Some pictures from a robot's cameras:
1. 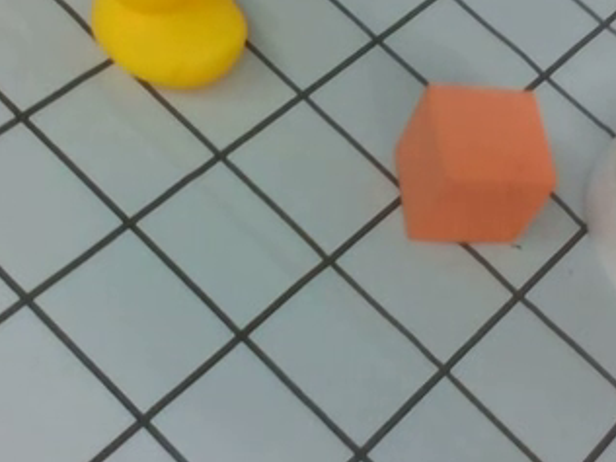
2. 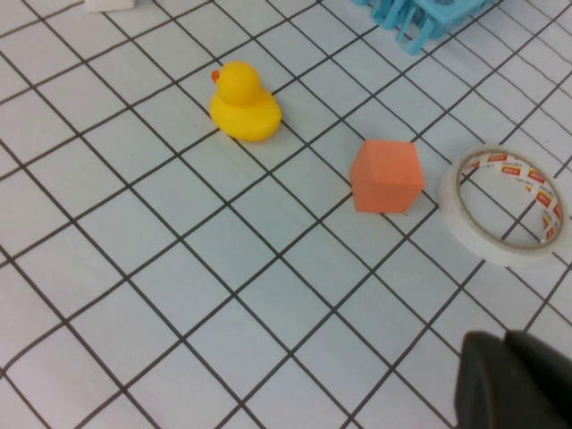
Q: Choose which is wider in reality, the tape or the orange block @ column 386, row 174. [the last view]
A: the tape
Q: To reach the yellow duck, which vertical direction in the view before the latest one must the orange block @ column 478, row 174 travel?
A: up
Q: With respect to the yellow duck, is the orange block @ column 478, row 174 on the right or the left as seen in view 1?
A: right
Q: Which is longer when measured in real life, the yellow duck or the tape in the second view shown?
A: the tape
